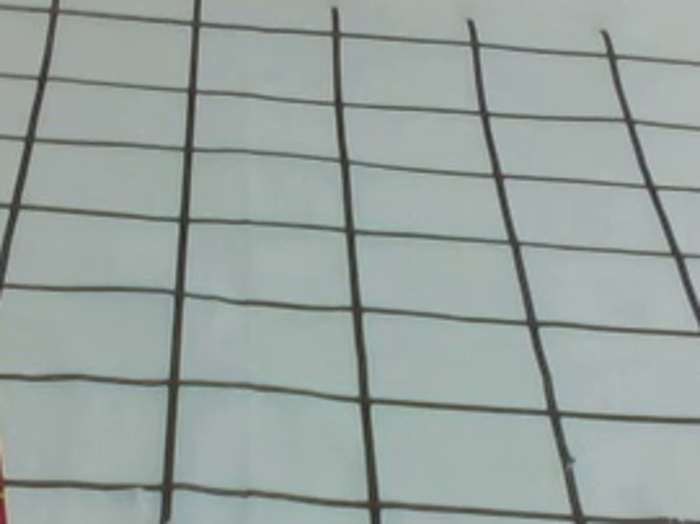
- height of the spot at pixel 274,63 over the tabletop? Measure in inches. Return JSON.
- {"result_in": 0.0}
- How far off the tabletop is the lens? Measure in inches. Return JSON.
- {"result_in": 9.5}
